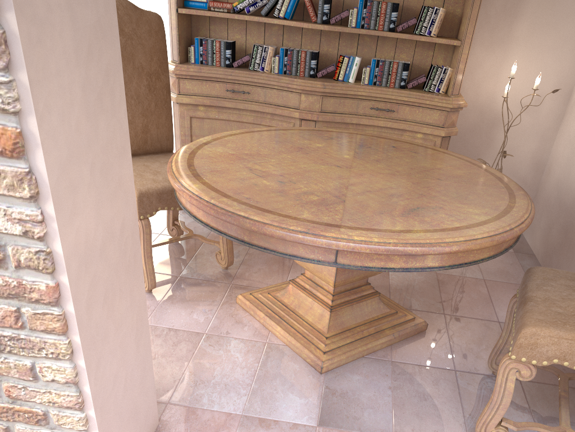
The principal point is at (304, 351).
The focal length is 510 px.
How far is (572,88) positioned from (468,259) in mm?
2373

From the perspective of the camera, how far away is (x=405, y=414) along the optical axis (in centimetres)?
204

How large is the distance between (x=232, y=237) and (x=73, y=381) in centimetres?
73

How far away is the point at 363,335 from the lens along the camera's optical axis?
2352 millimetres

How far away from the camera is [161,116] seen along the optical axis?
2.69 meters

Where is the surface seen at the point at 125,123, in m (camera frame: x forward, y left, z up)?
(1.26, 0.44, 0.57)

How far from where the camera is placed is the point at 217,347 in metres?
2.28

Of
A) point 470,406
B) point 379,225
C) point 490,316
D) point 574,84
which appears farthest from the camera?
point 574,84

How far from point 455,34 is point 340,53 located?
2.35ft

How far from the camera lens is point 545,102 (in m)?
3.32

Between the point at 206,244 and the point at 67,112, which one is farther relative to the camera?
the point at 206,244

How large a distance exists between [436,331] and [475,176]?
0.75 metres

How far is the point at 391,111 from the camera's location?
3198 millimetres

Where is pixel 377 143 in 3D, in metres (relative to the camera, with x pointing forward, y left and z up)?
(2.57, -0.36, 1.05)

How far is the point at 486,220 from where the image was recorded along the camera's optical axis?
70.7 inches

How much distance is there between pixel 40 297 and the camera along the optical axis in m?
1.12

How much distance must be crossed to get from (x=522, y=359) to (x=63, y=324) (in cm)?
138

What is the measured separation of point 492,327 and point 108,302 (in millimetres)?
2002

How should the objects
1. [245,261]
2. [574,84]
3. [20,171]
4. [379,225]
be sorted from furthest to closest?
1. [574,84]
2. [245,261]
3. [379,225]
4. [20,171]

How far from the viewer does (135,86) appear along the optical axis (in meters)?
2.53

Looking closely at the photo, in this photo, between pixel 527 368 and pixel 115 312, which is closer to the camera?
pixel 115 312

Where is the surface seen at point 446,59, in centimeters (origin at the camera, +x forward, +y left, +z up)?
(322, -89, 185)

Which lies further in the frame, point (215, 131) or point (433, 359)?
point (215, 131)
